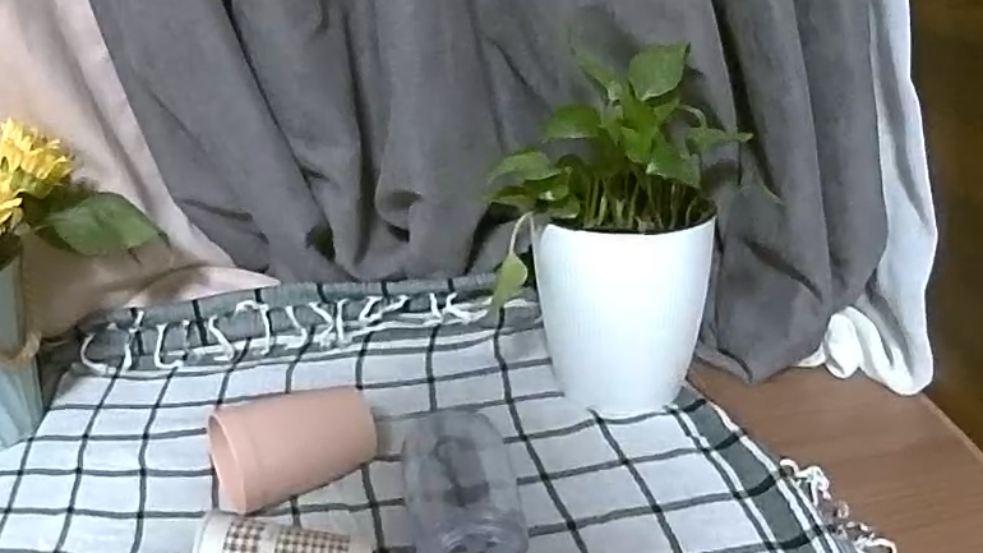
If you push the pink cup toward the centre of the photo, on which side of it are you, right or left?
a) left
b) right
a
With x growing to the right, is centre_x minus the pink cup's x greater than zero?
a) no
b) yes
b
